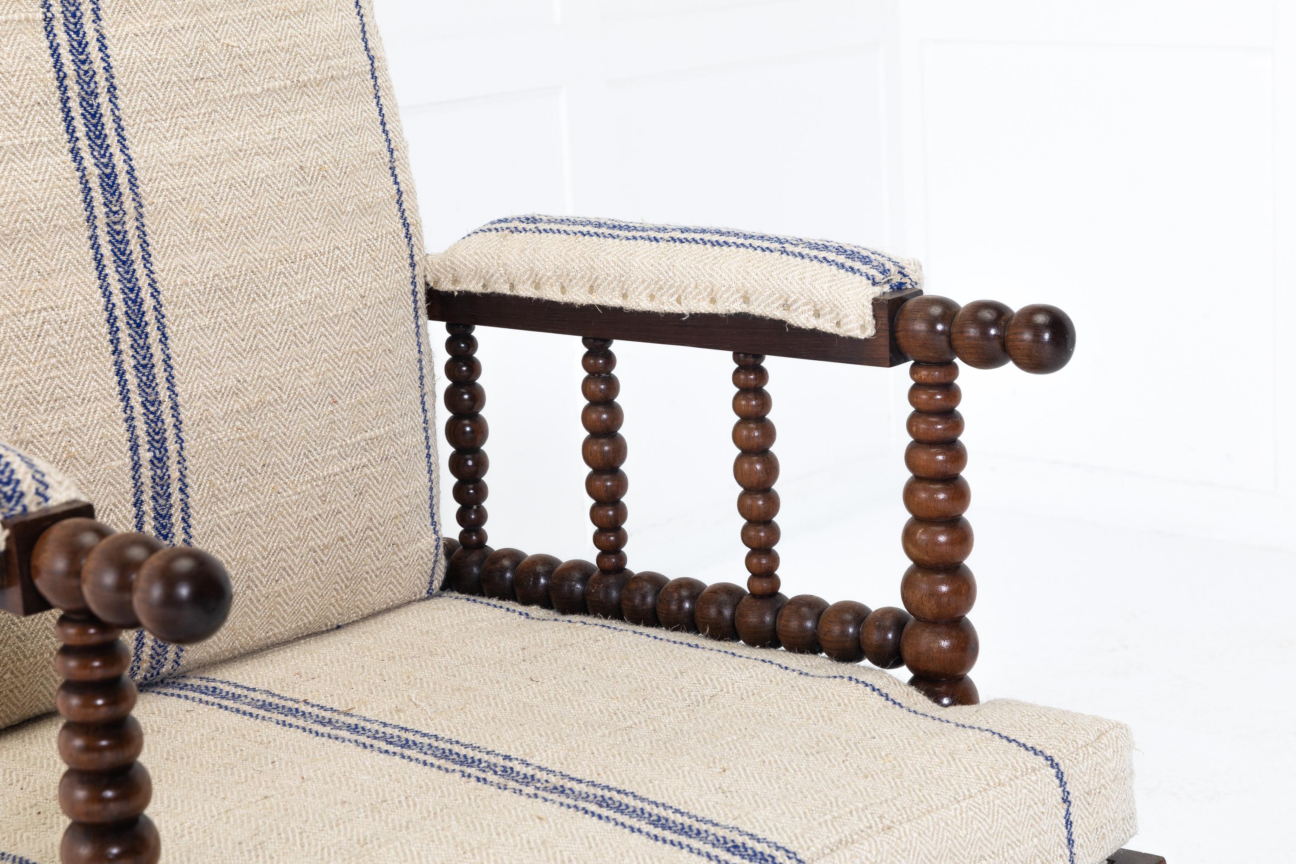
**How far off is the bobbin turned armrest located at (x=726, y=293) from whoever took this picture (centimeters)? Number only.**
153

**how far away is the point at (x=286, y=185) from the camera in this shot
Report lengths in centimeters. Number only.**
163

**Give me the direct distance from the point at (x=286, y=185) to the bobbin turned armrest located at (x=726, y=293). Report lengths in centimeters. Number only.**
33

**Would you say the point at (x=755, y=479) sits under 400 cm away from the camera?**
yes

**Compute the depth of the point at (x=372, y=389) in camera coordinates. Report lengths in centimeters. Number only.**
167

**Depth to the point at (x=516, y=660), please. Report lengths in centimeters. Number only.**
155

